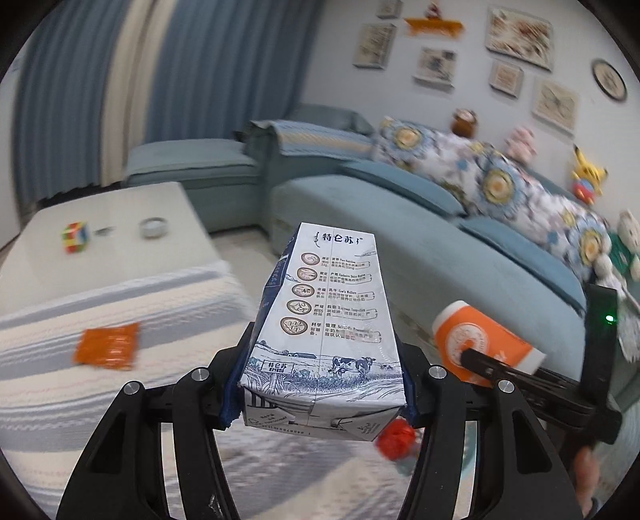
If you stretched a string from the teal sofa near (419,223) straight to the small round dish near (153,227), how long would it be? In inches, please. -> 31.8 inches
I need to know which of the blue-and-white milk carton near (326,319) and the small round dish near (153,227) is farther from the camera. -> the small round dish
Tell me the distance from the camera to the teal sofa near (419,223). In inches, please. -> 31.5 inches
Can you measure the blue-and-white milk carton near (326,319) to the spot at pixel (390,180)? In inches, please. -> 42.6 inches
